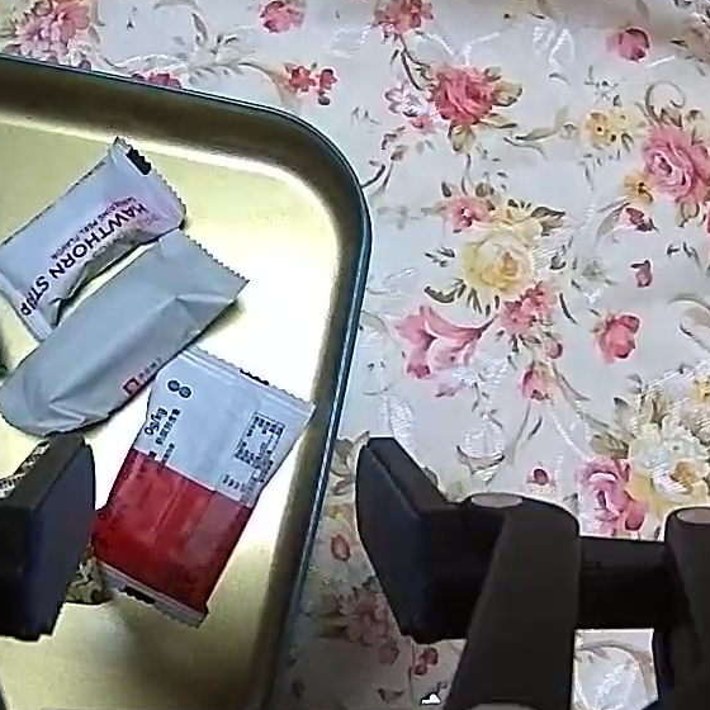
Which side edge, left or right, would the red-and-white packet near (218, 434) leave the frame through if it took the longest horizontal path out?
right
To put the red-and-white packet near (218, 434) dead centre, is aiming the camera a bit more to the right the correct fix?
no
